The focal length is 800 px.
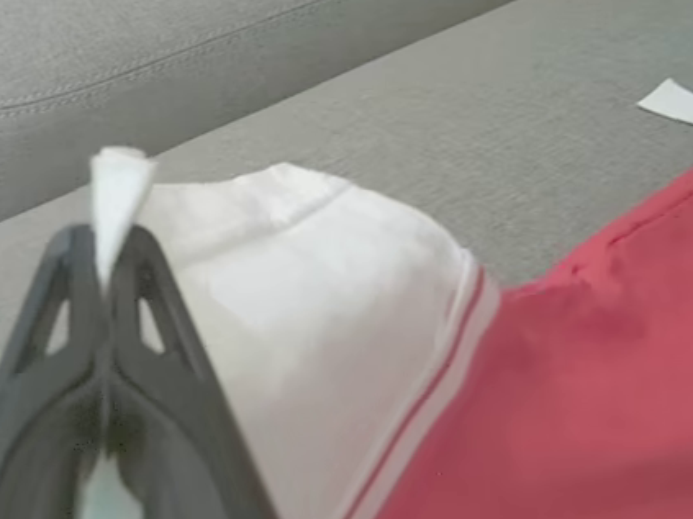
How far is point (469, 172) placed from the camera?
13.34 inches

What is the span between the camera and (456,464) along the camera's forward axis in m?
0.222

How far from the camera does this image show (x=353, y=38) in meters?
0.560

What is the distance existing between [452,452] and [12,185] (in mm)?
312

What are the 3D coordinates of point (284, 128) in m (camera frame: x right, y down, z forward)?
(-0.028, -0.061, 0.379)

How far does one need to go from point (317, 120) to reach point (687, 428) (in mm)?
202

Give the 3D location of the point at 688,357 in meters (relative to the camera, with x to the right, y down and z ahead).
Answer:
(0.090, 0.026, 0.258)

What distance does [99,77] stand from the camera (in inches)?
17.77

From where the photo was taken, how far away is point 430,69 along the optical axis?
1.390 feet

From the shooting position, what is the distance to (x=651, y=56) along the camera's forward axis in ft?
1.390

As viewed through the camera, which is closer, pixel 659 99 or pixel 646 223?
pixel 646 223

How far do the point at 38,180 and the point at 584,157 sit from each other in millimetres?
278

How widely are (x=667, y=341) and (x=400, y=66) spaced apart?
215mm

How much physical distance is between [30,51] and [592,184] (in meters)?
0.307

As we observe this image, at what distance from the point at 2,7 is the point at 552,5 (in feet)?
1.072

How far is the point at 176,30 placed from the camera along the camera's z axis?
48.5 cm

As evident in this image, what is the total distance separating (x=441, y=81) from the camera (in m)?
0.408

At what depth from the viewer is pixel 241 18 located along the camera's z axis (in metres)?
0.509

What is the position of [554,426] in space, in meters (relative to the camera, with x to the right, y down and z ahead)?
(0.051, 0.042, 0.233)
